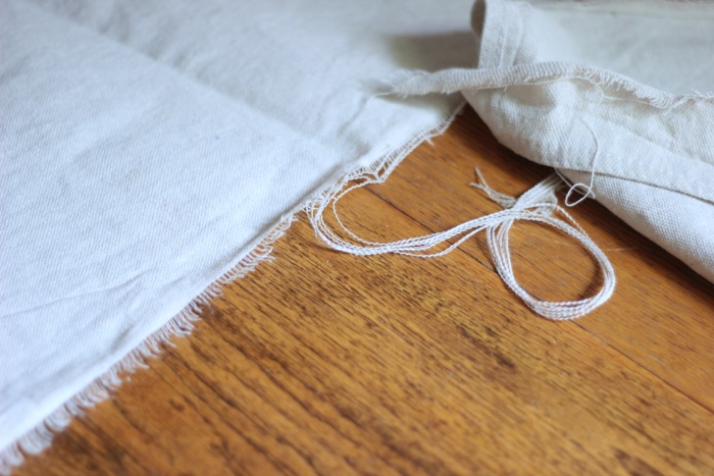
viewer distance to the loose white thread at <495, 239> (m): 0.399
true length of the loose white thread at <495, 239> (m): 0.120
